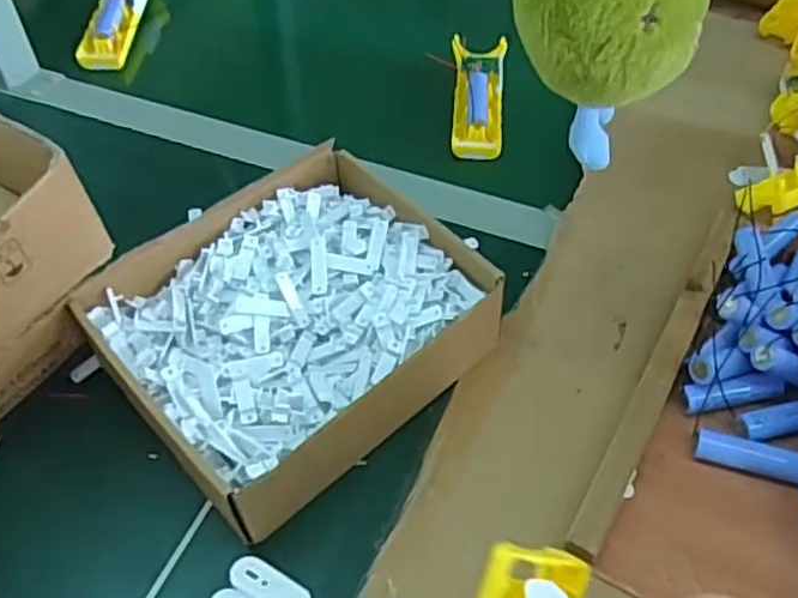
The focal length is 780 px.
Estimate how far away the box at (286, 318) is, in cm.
50.0
